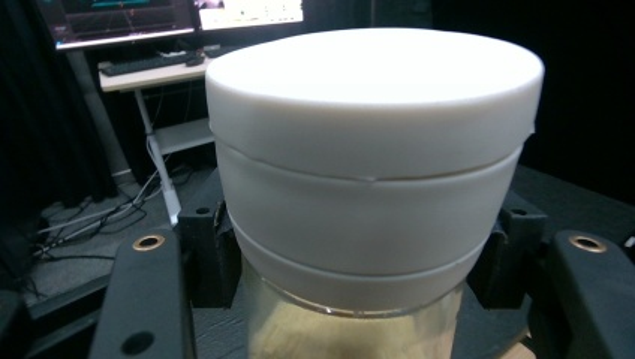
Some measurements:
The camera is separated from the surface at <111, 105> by 1699 millimetres.
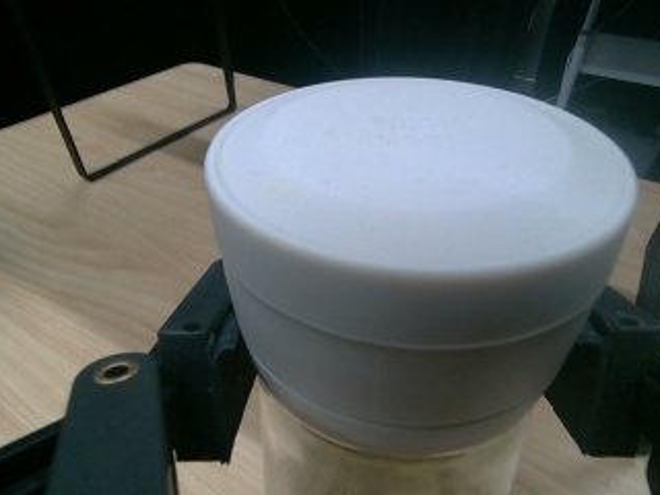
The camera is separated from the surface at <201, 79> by 544 millimetres.
